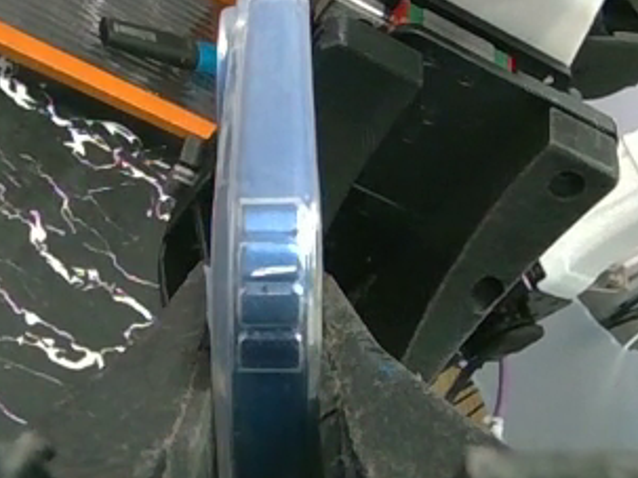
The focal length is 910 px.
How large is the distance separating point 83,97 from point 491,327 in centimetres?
30.4

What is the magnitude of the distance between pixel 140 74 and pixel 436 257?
1.472 feet

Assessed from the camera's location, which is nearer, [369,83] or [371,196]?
[369,83]

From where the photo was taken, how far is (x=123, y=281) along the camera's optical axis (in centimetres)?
54.2

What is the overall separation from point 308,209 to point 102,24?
1.823 feet

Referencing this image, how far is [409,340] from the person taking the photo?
0.724ft

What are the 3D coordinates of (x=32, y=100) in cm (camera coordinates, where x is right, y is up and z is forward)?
(-18.3, 8.9, 57.0)

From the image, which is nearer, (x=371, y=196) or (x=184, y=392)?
(x=184, y=392)

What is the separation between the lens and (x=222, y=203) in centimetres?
10.2

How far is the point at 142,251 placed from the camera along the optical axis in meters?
0.566

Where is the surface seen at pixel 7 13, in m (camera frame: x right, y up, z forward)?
(-0.203, 0.146, 0.574)

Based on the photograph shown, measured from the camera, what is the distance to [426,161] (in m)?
0.219

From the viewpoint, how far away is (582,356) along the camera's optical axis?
0.838 meters

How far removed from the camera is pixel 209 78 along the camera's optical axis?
67.4 cm

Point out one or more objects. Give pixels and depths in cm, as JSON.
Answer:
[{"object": "cased phone", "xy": [266, 182], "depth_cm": 10.0}]

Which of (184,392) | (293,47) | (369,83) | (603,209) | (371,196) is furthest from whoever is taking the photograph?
(603,209)

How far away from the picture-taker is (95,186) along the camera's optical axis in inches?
22.33

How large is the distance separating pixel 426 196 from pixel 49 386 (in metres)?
0.308
